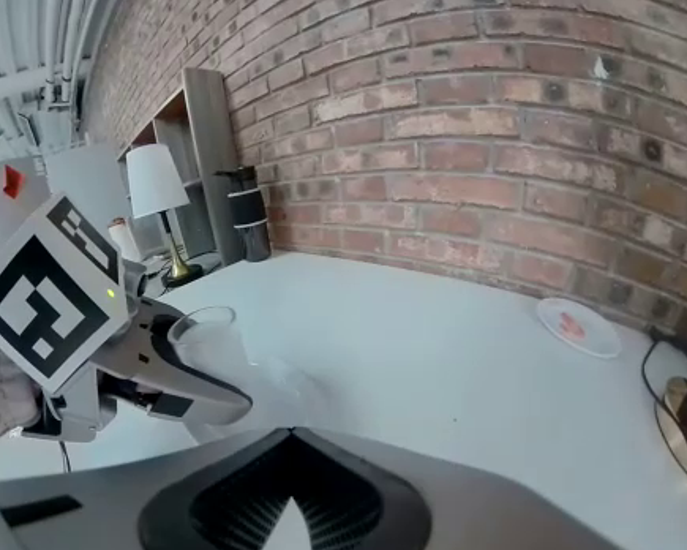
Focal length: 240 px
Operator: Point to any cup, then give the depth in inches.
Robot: [201, 337], 5.9 in
